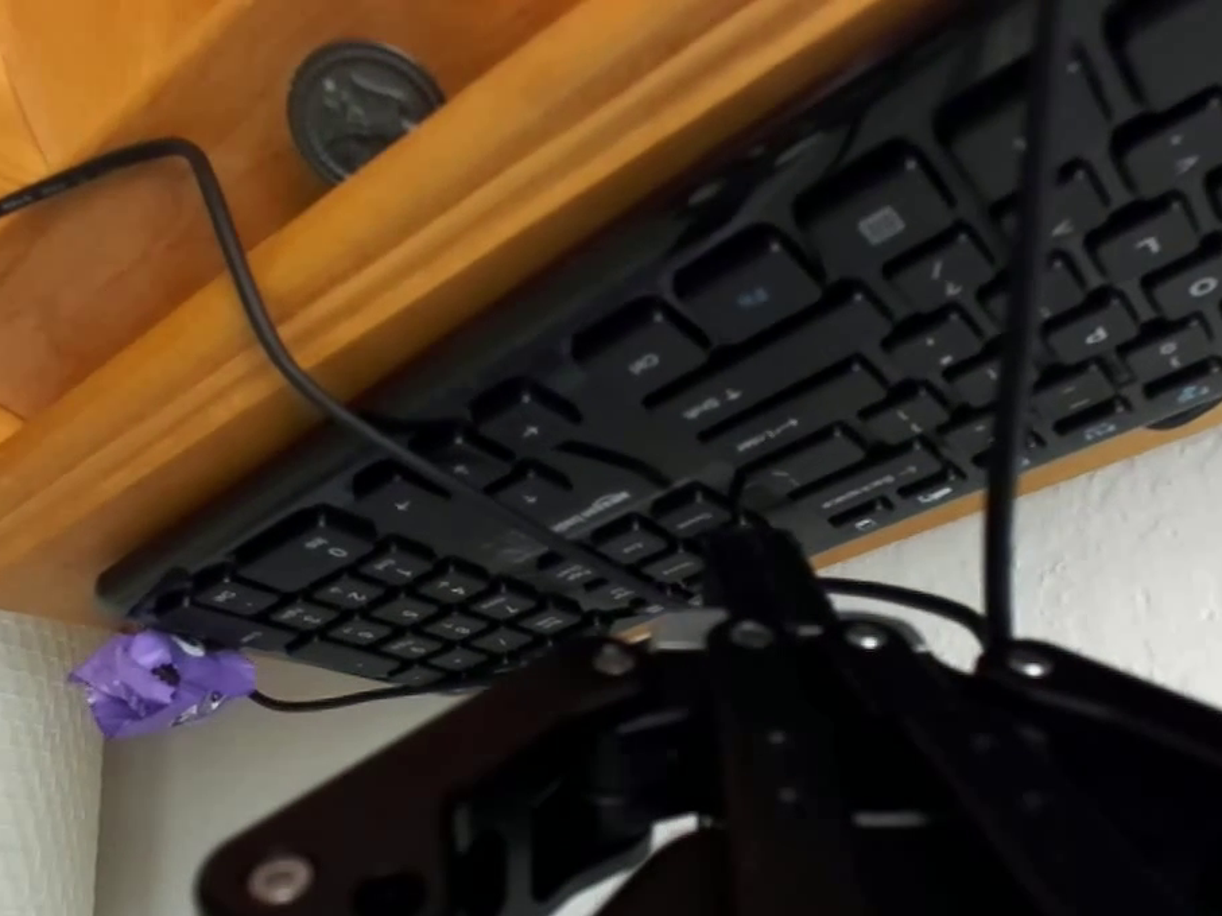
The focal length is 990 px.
Moving the black keyboard at [748, 348] over to the purple wrapper requires a horizontal shift in the frame to the left.
The purple wrapper is the target; the vertical direction the black keyboard at [748, 348] needs to travel in the image is down.
the depth move for the purple wrapper to reach the black keyboard at [748, 348], relative to the camera, is closer
